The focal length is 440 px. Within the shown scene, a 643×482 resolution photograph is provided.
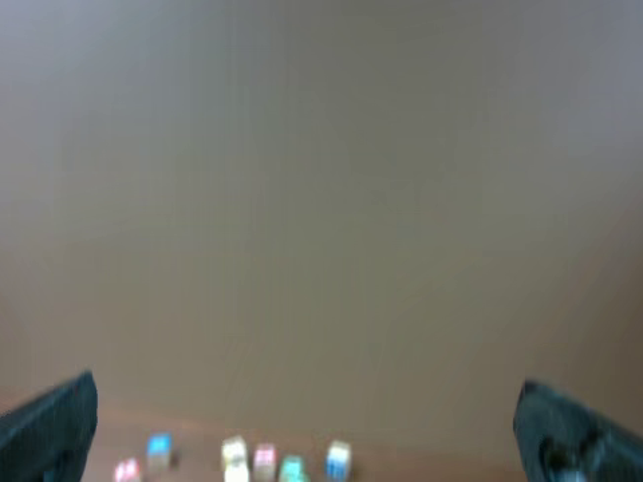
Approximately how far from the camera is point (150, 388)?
2.543 ft

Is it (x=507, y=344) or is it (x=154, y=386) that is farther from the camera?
(x=154, y=386)

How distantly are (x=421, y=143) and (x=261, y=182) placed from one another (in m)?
0.24

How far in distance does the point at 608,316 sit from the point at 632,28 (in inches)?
14.36

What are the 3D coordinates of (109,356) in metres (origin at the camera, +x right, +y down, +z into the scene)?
(-0.389, 0.212, 0.780)

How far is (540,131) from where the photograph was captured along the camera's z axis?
0.57 metres

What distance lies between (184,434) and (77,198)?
43.9 cm

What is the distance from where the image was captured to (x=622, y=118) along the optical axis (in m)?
0.55

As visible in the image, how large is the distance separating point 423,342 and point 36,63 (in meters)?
0.75

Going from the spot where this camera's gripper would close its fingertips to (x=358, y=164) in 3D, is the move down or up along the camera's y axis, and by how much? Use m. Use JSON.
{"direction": "up", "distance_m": 0.144}

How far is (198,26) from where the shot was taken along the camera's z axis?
2.022 feet

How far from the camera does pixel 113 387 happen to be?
791mm

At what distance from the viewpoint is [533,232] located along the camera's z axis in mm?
597

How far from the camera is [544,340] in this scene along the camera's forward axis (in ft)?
2.05

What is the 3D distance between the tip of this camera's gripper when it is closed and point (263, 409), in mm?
698

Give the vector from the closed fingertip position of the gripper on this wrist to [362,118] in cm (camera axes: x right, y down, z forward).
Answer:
(6.0, -20.5, 51.1)

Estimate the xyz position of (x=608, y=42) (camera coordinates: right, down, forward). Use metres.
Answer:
(0.347, -0.241, 0.532)

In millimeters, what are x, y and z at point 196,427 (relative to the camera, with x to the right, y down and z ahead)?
(-217, 323, 741)

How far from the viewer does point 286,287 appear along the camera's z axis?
68.7cm

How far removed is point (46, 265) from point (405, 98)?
67.8cm

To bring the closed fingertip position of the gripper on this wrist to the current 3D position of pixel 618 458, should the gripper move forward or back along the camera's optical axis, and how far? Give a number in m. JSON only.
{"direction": "back", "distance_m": 0.029}

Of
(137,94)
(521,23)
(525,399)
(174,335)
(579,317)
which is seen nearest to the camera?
(525,399)

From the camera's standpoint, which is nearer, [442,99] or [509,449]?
[442,99]

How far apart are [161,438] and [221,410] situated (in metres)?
0.12

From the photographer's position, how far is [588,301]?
1.977 ft

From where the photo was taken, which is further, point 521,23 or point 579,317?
point 579,317

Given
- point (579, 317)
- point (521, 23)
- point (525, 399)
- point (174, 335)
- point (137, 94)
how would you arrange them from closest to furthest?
point (525, 399)
point (521, 23)
point (579, 317)
point (137, 94)
point (174, 335)
